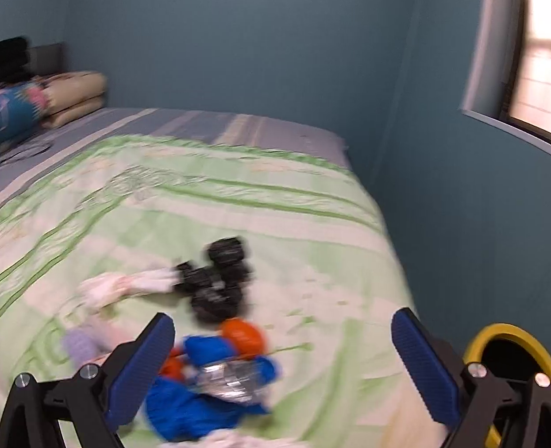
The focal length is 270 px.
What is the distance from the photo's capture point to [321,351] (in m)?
0.304

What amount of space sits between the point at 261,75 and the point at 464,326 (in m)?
1.677

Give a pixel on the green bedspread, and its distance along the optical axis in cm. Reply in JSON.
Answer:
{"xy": [202, 220], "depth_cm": 52.5}

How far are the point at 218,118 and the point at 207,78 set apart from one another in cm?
36.6

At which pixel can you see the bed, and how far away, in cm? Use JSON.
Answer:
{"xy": [237, 202], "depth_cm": 59.6}

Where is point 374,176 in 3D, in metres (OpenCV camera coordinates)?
(0.682, -0.333, 1.786)

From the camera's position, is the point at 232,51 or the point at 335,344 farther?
the point at 232,51

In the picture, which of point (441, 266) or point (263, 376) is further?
point (441, 266)

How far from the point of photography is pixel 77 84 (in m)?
1.247

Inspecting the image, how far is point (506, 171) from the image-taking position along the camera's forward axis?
55.6 centimetres

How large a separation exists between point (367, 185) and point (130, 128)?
1.550 m

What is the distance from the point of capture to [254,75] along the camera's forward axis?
60.77 inches

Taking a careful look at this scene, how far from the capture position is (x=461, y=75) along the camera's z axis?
0.794m

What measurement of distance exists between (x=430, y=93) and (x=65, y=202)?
58.70 inches

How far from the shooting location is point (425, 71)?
3.679ft

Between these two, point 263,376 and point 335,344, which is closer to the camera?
point 263,376

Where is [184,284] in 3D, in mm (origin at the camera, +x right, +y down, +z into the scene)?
(-121, 80, 341)

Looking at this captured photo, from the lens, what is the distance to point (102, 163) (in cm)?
69.3

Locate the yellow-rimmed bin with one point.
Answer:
[517,375]

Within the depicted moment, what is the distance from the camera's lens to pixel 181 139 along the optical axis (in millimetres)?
1050
